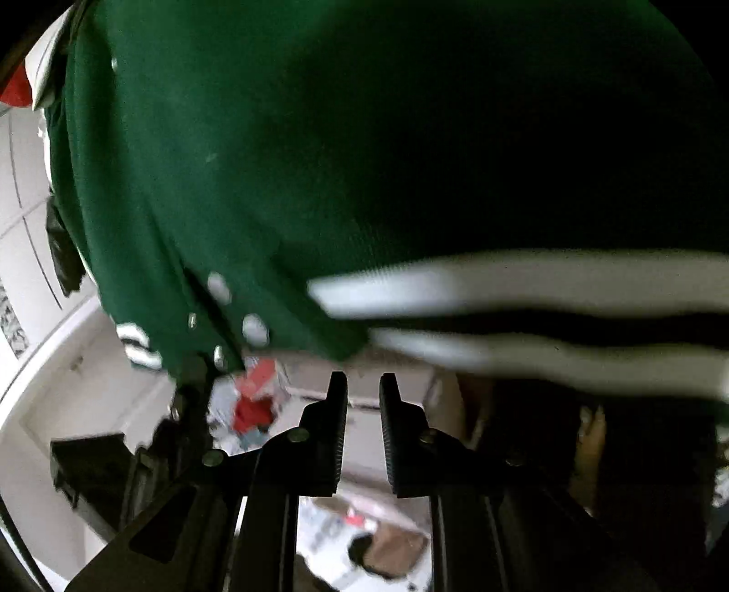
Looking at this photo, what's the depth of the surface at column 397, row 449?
0.084 m.
